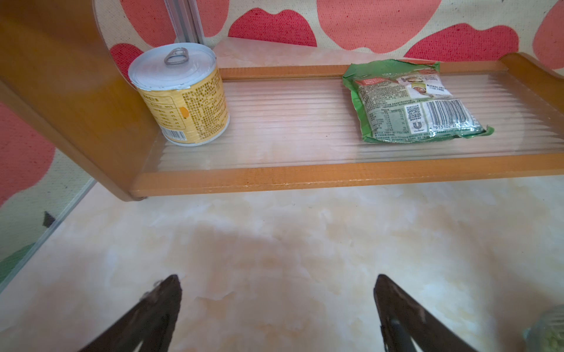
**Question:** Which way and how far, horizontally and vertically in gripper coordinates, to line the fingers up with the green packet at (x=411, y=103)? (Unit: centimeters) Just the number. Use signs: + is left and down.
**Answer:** [-13.7, -5.6]

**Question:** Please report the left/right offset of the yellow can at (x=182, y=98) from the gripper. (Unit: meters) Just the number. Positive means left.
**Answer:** 0.081

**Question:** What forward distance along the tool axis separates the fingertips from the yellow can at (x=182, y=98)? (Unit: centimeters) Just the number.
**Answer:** 11.3

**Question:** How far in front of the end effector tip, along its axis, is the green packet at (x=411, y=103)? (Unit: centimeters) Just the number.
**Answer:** 14.7

